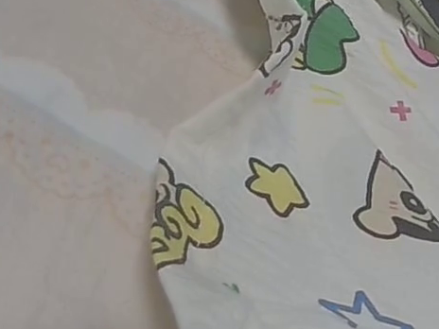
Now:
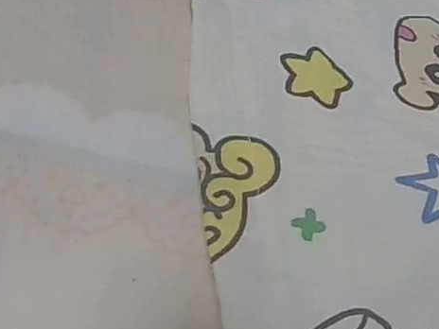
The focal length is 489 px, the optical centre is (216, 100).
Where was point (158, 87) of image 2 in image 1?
out of view
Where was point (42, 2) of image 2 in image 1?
out of view
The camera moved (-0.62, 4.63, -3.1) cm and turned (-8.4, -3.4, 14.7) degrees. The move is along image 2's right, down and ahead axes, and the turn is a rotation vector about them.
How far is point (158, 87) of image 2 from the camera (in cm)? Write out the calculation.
Match in image 1: out of view, so can't triangulate
Depth by eye: about 13.2 cm
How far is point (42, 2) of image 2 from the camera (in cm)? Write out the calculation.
Match in image 1: out of view, so can't triangulate
Depth by eye: about 13.9 cm
